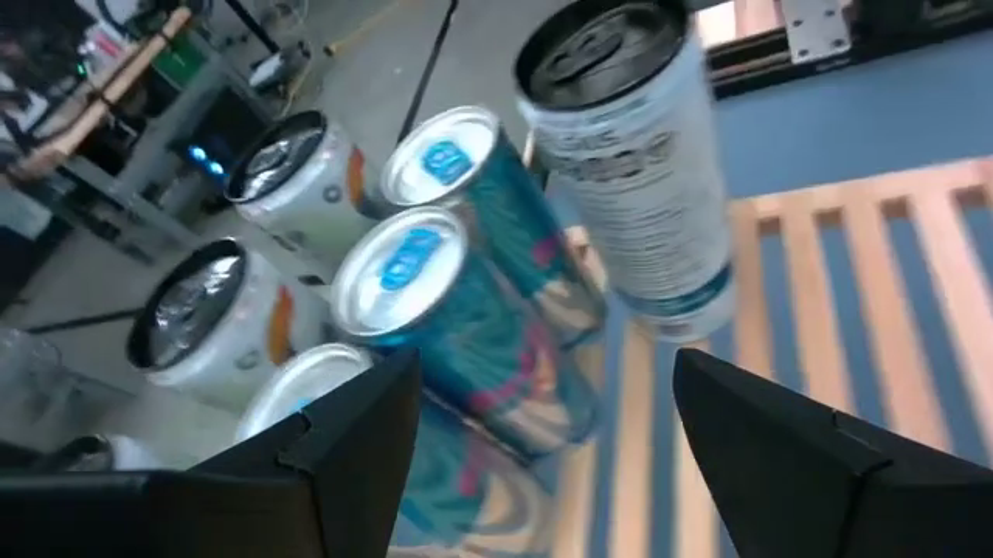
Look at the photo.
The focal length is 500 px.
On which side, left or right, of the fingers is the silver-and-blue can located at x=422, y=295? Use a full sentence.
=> In this image, the silver-and-blue can located at x=422, y=295 sits on the gripper's left.
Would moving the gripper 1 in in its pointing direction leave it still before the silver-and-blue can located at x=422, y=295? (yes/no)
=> yes
